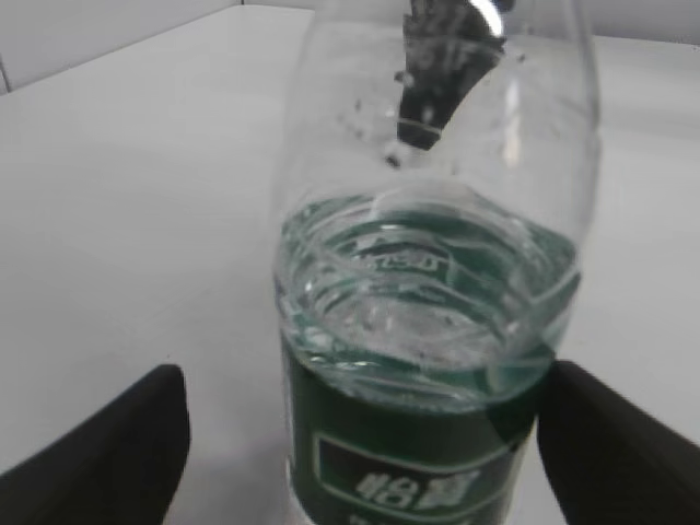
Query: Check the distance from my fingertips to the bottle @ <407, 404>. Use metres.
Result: 0.026 m
